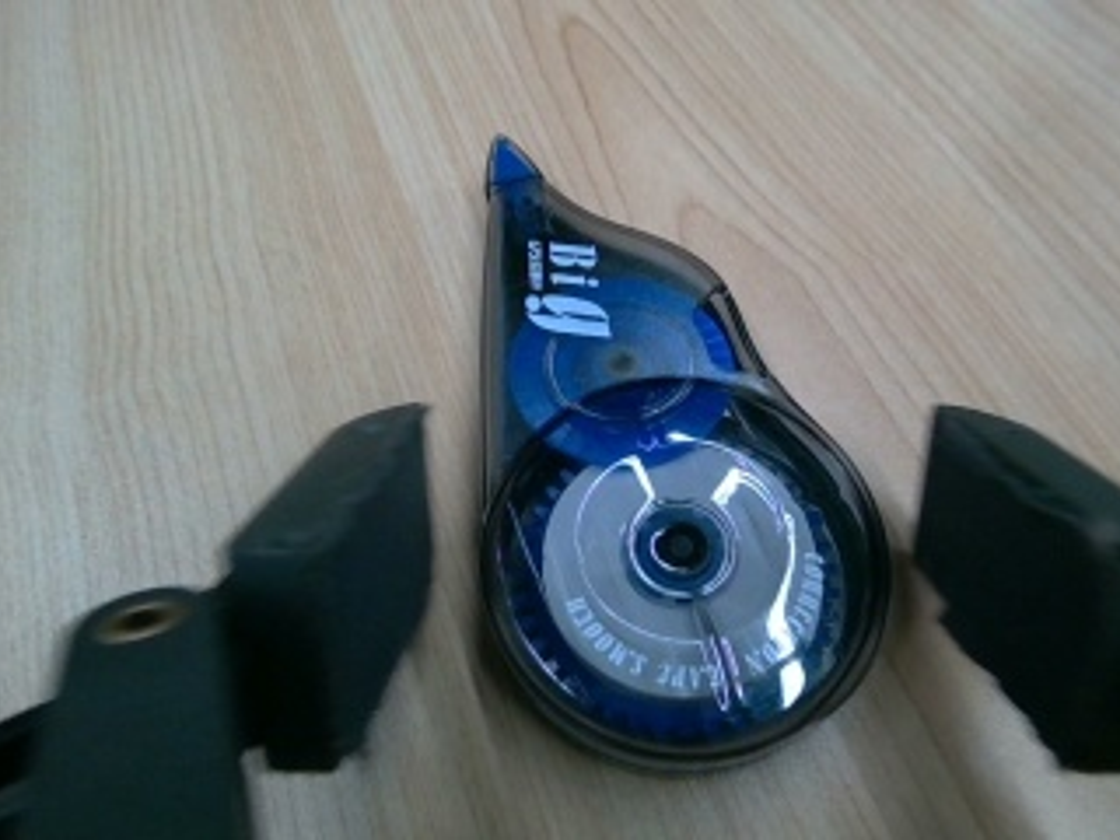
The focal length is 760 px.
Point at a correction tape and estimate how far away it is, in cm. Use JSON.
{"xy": [684, 551], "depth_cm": 9.2}
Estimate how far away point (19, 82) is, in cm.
15.5
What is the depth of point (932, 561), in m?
0.095
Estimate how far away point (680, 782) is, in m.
0.091
